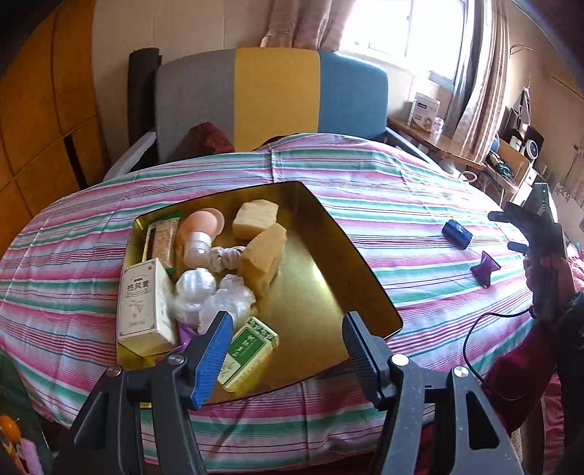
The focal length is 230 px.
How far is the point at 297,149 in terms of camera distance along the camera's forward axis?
0.514 m

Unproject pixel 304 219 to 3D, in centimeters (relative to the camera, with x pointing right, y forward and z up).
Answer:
(2.9, 36.0, 5.7)

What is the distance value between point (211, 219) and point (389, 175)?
1.518ft

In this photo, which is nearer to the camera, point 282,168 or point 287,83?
point 282,168

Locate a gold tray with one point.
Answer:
[327,289]

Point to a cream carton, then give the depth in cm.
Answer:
(142,303), 19.0 cm

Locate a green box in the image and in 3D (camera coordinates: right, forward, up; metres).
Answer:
[248, 350], at (-0.035, 0.188, -0.086)

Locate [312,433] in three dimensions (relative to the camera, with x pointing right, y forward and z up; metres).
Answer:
(0.024, 0.166, -0.173)

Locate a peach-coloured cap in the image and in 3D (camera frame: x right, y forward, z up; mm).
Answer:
(203, 223), at (-113, 286, 43)

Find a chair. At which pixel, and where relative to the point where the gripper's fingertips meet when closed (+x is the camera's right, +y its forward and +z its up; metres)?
(273, 95), offset (-0.058, 0.662, 0.726)

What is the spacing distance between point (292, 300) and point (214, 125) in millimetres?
908

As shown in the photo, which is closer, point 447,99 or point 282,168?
point 282,168

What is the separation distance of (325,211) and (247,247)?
127mm

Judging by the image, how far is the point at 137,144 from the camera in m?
0.689

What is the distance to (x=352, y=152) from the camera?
1.692ft

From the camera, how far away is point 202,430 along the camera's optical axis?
15.7cm

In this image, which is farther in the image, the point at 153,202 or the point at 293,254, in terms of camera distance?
the point at 153,202

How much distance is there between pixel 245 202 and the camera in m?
0.348

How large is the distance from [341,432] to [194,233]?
0.942 feet

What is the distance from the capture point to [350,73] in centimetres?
76.4

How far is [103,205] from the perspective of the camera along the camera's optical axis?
0.387 meters

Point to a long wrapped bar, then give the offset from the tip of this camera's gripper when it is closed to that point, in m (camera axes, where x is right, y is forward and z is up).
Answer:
[162, 242], offset (-0.174, 0.149, 0.053)

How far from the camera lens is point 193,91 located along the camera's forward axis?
72.4 centimetres
